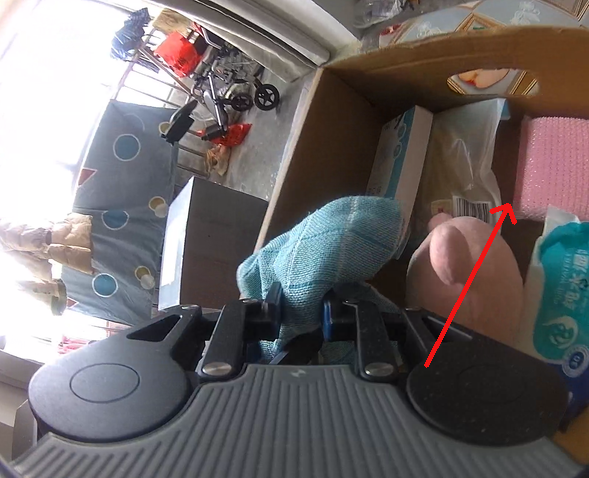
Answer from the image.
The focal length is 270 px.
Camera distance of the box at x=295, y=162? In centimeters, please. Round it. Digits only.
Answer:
23
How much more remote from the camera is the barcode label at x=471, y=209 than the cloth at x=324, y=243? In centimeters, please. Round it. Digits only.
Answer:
8
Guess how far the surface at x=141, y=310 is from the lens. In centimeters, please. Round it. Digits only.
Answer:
207
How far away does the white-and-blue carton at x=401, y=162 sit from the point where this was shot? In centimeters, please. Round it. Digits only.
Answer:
24
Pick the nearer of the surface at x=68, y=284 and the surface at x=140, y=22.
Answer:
surface at x=140, y=22
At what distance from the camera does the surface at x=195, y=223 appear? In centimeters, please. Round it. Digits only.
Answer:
114
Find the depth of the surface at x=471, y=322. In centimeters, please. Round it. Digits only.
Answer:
13
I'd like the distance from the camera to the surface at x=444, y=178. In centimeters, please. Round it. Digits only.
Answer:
22
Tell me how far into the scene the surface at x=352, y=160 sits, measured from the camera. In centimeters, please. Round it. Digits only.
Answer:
27
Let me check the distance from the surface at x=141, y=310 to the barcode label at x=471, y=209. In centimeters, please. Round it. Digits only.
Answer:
255
